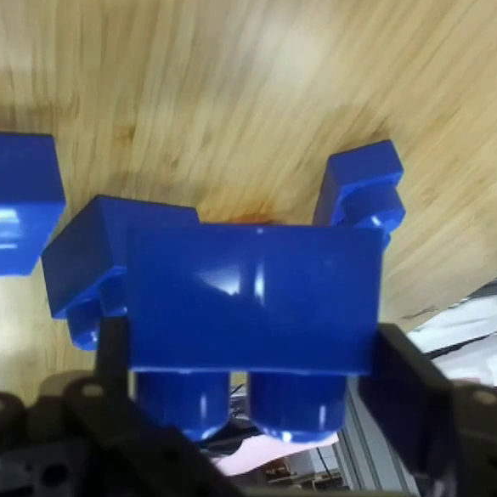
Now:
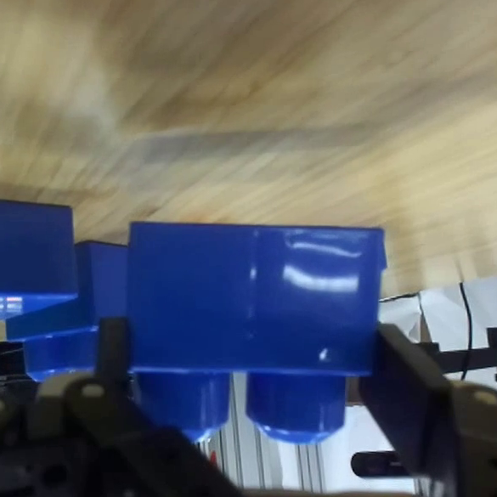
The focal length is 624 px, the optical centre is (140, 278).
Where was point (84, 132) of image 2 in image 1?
[5, 7]
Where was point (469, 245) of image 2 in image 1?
out of view
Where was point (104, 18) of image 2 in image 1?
out of view
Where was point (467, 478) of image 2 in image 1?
on the gripper
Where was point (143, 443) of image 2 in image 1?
on the gripper
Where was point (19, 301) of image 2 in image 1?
[15, 217]
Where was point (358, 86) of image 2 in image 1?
out of view
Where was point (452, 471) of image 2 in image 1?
on the gripper
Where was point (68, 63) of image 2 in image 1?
out of view
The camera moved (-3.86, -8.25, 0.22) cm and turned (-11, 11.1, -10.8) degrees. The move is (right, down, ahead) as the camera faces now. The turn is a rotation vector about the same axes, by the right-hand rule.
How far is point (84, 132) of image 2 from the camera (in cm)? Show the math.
Same point in image 1: (5, 7)
Lens distortion: small
Without the rotation = (5, 7) rotated by (11, -11.1, 10.8) degrees = (-76, -211)
Parallax in y = -211 - 132 = -343 px
Pixels from centre = -211 - 278 = -489 px
Depth = (focal length × move down - pixels from centre × move ahead) / parallax = (624 × (-8.25) - (-489) × 0.22) / (-343) = (-5148 - (-107.58)) / (-343) = -5040.42 / (-343) = 14.7 cm
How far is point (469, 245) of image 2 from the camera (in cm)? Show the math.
Same point in image 1: out of view, so can't triangulate
Estimated depth ≈ 36.2 cm
